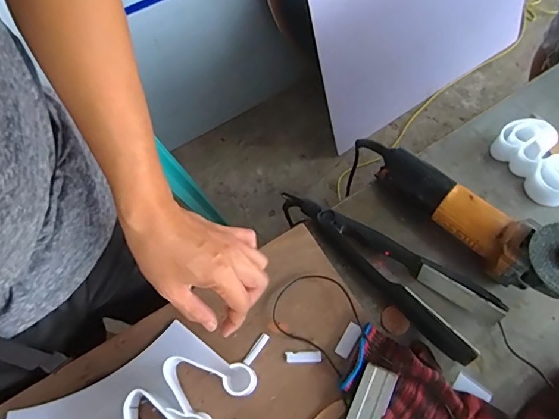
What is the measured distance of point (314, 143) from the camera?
4.792ft

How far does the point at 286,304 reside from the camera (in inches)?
19.97

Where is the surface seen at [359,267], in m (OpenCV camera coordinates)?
(0.098, 0.071, 0.518)

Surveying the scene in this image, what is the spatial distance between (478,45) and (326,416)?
4.973ft

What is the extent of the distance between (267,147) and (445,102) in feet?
2.27

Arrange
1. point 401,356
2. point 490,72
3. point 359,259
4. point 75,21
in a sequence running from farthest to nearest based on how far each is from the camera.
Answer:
point 490,72
point 359,259
point 401,356
point 75,21

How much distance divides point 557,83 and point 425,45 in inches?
34.74

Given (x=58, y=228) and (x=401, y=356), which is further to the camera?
(x=401, y=356)

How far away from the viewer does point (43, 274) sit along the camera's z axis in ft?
1.33

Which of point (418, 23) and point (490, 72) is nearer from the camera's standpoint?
point (418, 23)

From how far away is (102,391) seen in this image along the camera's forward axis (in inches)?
18.81

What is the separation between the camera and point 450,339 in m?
0.45

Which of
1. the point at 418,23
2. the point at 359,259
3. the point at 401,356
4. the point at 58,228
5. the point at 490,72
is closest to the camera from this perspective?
the point at 58,228

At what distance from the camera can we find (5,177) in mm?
307

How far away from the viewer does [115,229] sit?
48.3 cm

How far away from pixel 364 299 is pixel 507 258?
173 millimetres

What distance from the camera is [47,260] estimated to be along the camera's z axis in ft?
1.34

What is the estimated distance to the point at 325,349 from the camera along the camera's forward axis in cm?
48.5

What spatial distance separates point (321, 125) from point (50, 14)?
3.908ft

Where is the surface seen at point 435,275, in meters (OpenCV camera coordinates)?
(0.182, 0.077, 0.491)

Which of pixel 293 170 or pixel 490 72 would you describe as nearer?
pixel 293 170

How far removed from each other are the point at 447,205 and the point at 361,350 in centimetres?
20.3

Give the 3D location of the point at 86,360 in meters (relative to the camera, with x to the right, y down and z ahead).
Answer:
(-0.213, 0.168, 0.490)
